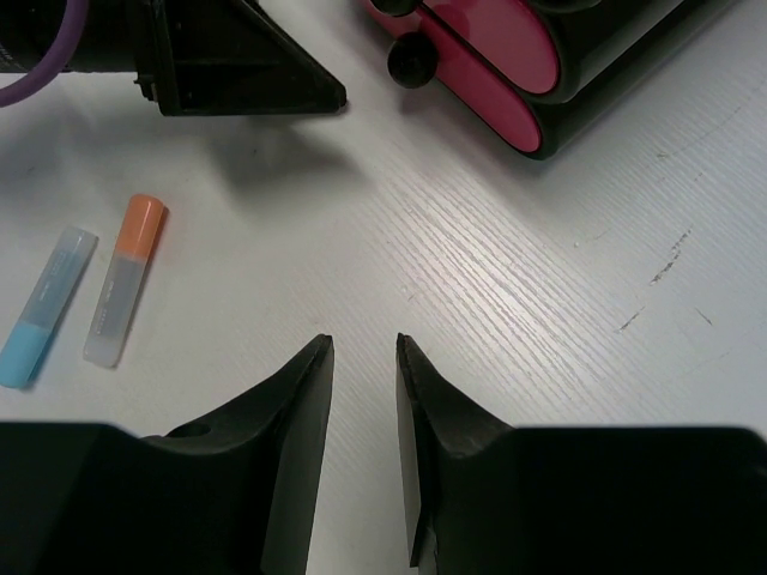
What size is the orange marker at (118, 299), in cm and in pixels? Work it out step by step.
Actual size ≈ 12.0 cm
Endpoints: (98, 364), (150, 196)
Size in pixels = √((150 − 98)² + (364 − 196)²) = 176 px
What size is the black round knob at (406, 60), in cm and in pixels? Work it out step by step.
Actual size ≈ 2.8 cm
Endpoints: (388, 60), (438, 60)
Size in pixels = 438 − 388 = 50 px
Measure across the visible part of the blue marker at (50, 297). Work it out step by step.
Actual size ≈ 11.7 cm
Endpoints: (5, 386), (85, 232)
Size in pixels = √((85 − 5)² + (386 − 232)²) = 174 px
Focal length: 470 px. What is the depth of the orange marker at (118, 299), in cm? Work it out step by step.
Depth = focal length × actual size ÷ size in pixels = 470 × 12.0 ÷ 176 = 32.0 cm
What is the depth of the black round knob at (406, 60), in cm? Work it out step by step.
Depth = focal length × actual size ÷ size in pixels = 470 × 2.8 ÷ 50 = 26.3 cm
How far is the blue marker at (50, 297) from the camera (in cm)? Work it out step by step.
Depth = focal length × actual size ÷ size in pixels = 470 × 11.7 ÷ 174 = 31.6 cm
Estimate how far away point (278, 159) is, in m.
0.321
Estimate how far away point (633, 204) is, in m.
0.270
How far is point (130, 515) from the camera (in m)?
0.039
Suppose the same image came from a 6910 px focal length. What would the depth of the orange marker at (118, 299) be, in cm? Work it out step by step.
Depth = focal length × actual size ÷ size in pixels = 6910 × 12.0 ÷ 176 = 471.1 cm
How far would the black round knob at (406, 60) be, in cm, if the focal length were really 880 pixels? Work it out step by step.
Depth = focal length × actual size ÷ size in pixels = 880 × 2.8 ÷ 50 = 49.3 cm
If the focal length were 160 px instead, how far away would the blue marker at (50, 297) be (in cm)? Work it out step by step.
Depth = focal length × actual size ÷ size in pixels = 160 × 11.7 ÷ 174 = 10.8 cm
